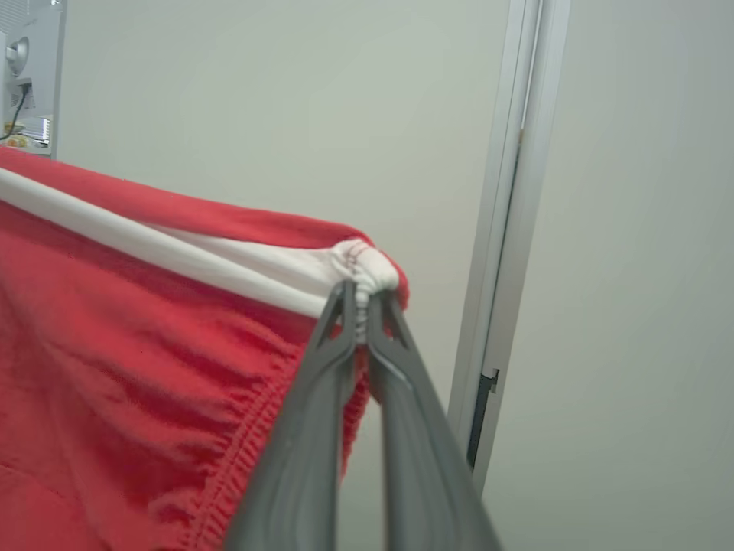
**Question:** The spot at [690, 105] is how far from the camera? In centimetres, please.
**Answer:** Maybe 39.8 centimetres.

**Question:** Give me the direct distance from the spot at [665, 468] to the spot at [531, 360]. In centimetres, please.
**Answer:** Somewhere around 19.5 centimetres.

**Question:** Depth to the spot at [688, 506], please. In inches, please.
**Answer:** 16.8 inches, roughly.

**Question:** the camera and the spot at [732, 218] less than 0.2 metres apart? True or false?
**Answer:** False.

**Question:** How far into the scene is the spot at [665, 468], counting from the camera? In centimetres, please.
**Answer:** Approximately 43.5 centimetres.

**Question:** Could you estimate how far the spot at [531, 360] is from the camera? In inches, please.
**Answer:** 19.2 inches or so.

